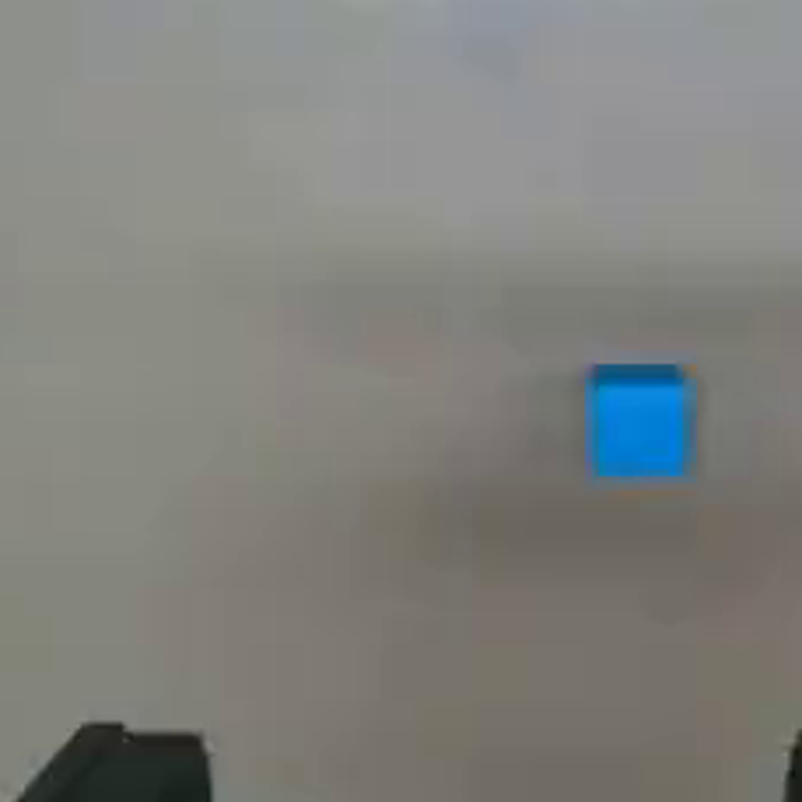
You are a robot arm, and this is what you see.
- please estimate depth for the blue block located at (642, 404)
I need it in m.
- Estimated at 0.50 m.
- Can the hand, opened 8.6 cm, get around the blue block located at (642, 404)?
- Yes
